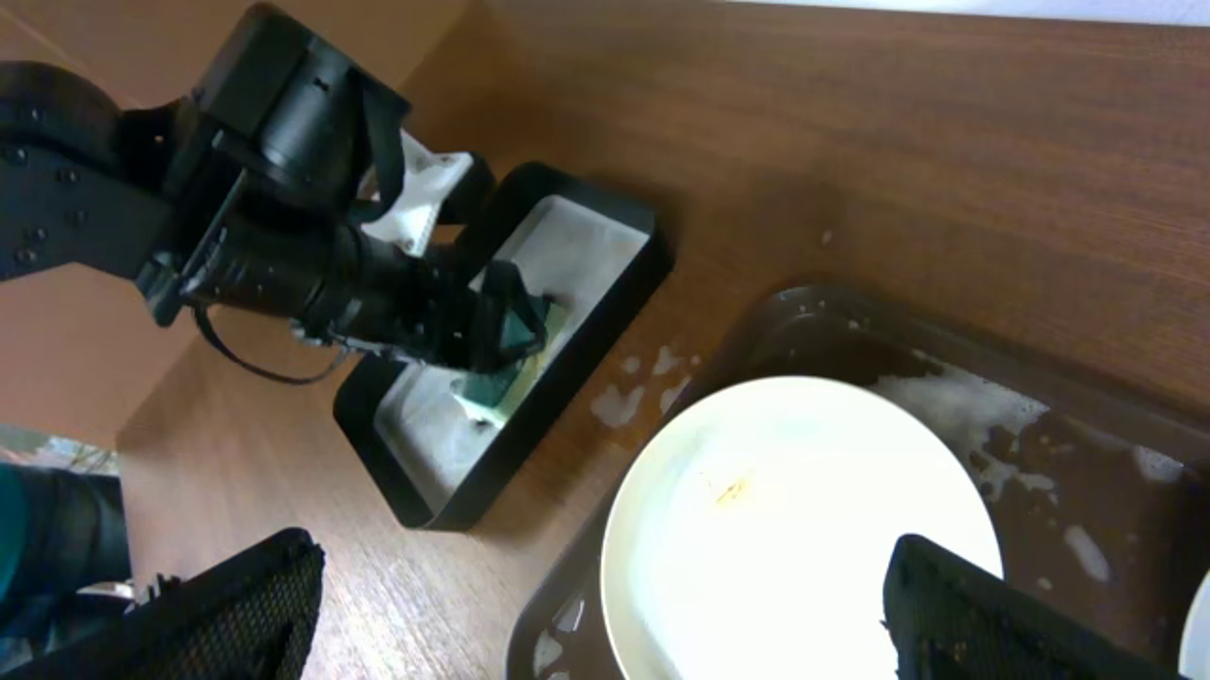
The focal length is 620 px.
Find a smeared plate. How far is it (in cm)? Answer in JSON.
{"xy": [779, 484], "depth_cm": 32.2}
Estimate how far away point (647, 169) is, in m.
0.507
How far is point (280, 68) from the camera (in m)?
0.237
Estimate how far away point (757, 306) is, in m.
0.384
